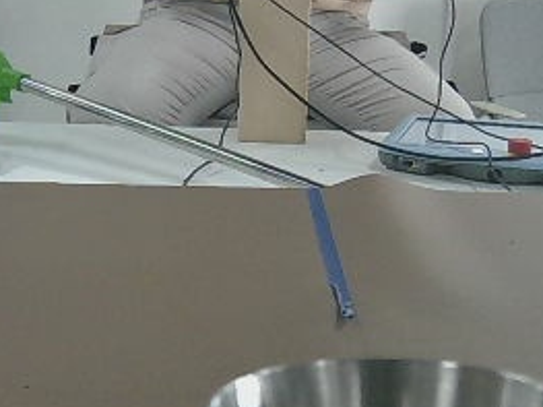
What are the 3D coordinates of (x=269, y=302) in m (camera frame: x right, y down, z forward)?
(-0.001, 0.052, 0.505)

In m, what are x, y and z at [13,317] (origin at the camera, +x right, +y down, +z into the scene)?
(-0.128, 0.057, 0.481)

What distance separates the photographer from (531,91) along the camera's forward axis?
2.506m

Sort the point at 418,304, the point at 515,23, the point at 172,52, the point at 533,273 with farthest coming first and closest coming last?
the point at 515,23, the point at 172,52, the point at 533,273, the point at 418,304

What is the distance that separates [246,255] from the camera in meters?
0.574

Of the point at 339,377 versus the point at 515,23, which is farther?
the point at 515,23

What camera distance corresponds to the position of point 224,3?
5.605 ft

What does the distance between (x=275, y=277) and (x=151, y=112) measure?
992 mm

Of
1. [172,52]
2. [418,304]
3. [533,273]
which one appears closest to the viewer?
[418,304]

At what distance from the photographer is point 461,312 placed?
1.632 feet

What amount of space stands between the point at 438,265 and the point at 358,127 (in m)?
1.019

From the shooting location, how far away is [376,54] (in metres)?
1.615

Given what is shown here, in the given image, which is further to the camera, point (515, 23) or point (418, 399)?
point (515, 23)

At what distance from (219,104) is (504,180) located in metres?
0.604

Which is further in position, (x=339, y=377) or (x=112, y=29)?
(x=112, y=29)

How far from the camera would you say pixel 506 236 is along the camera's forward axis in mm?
620

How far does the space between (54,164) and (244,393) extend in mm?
1005

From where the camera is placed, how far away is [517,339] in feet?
1.534

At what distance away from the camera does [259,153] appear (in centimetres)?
126.5

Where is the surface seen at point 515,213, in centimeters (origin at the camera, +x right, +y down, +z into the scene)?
(17.2, 0.7, 67.1)

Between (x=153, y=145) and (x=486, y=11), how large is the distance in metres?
1.417

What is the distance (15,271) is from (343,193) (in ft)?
0.838

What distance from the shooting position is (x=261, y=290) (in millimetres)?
520
